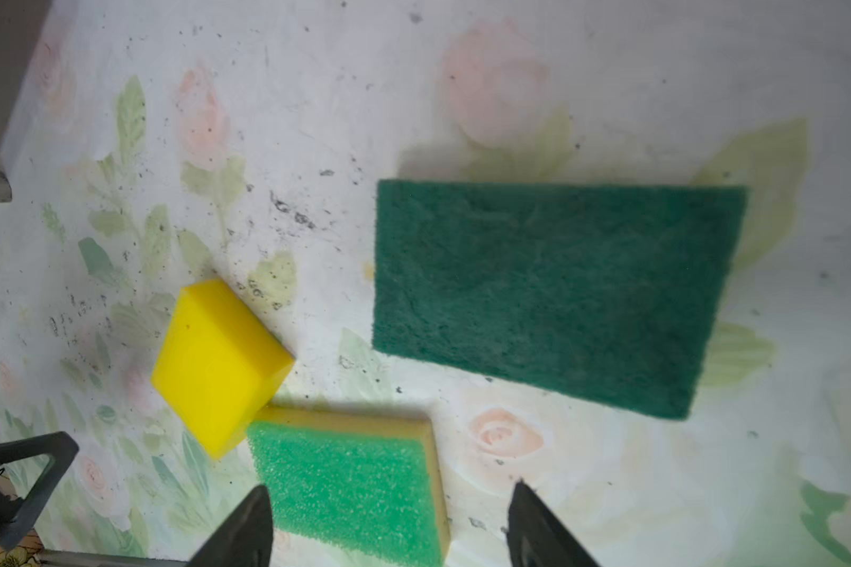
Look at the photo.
Input: In gripper terms, how much left/right and up/down until the tool tip points at the dark green sponge located at 556,287?
A) left by 5.8 cm / down by 3.4 cm
B) right by 5.8 cm / up by 3.4 cm
C) right by 5.8 cm / down by 3.4 cm
D) left by 5.8 cm / up by 3.4 cm
Output: B
Input: is it lined up with the green-topped sponge located at 348,471 within 4.8 cm or not
A) No
B) Yes
Output: A
Input: Compute the distance along the gripper's forward axis from the finger tips to the green-topped sponge located at 348,471.
A) 12.6 cm
B) 6.7 cm
Output: B
Input: Checking: how far is the dark green sponge located at 556,287 from my camera right now?
A) 7.7 cm
B) 12.6 cm
Output: B
